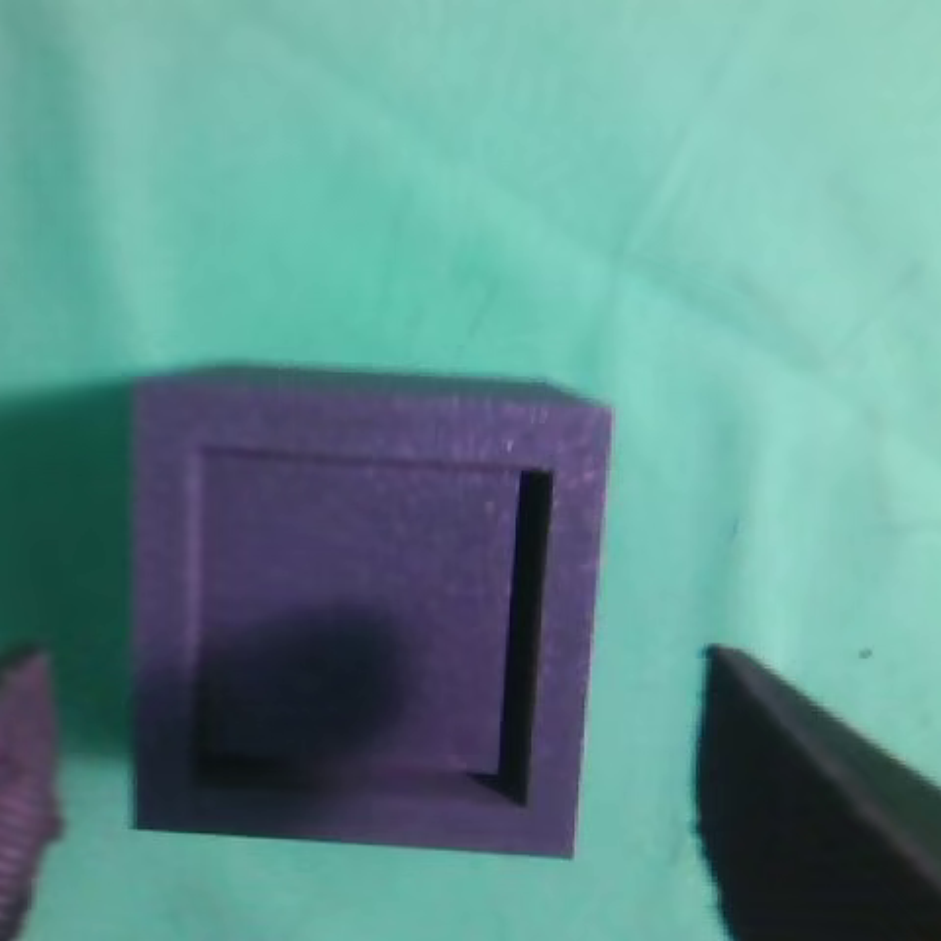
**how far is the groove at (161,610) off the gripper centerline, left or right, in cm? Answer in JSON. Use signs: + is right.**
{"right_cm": -3.7}

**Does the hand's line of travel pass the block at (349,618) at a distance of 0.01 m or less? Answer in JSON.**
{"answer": false}

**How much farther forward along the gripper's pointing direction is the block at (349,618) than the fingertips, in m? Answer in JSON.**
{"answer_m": 0.048}

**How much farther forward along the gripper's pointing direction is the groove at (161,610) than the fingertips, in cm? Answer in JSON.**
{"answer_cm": 4.9}

